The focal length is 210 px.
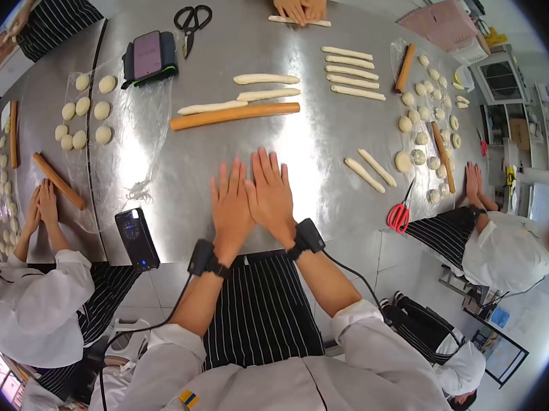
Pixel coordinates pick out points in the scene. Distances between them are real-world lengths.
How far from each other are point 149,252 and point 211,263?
7.91 inches

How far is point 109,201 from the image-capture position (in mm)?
413

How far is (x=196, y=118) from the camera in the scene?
42.7cm

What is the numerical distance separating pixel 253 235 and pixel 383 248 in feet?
5.165

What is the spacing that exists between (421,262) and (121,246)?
2.383m

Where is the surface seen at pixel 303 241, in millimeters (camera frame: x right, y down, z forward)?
(58, 71, 409)

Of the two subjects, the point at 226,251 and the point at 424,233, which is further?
the point at 424,233

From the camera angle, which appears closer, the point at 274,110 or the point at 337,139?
the point at 274,110

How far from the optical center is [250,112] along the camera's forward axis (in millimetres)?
445

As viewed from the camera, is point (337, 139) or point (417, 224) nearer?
point (337, 139)

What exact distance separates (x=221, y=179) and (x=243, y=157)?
7.1 centimetres

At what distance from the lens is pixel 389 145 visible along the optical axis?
1.801 feet

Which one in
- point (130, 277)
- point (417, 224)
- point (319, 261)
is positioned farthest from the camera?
point (417, 224)

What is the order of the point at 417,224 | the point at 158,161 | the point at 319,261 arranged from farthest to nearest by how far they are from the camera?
the point at 417,224
the point at 158,161
the point at 319,261

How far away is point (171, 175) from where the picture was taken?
0.445 m

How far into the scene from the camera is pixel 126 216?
1.385ft

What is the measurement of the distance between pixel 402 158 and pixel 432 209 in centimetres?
26.0

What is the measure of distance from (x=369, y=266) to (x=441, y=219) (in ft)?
3.459

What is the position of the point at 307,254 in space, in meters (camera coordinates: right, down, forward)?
(0.065, 0.098, 0.408)

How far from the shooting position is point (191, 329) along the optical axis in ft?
1.078

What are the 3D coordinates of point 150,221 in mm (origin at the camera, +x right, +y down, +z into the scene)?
(-1393, 185, 2082)

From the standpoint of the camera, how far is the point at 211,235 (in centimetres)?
49.0

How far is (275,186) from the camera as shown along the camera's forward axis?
46.9cm
